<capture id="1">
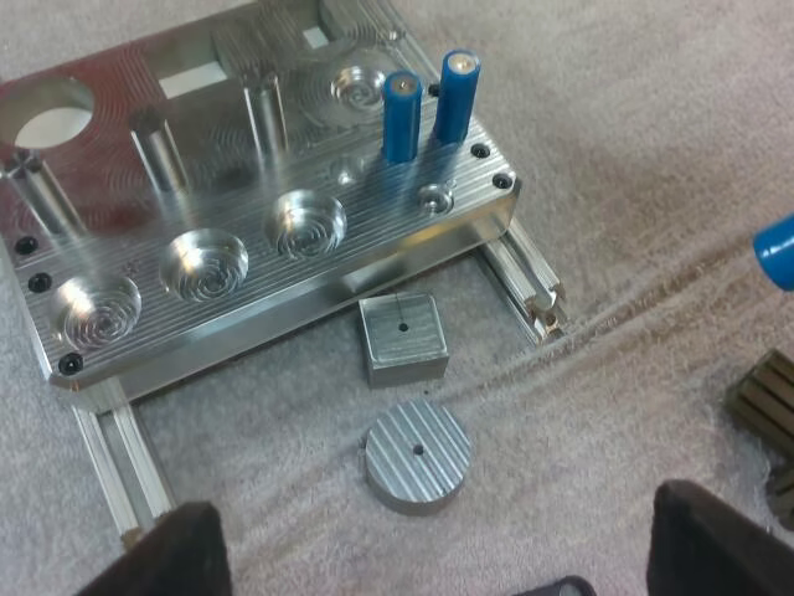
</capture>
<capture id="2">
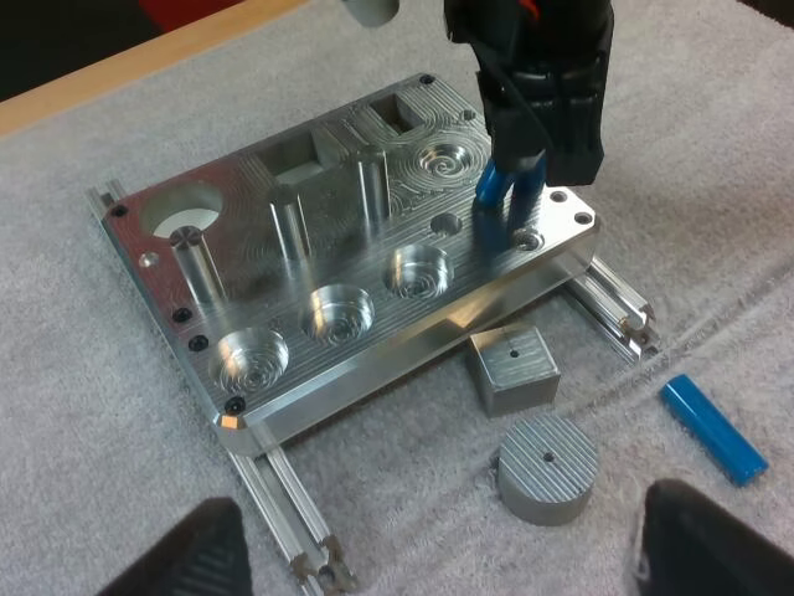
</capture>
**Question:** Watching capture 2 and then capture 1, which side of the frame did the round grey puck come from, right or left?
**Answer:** Right.

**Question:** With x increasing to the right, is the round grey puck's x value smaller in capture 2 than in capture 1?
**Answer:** No.

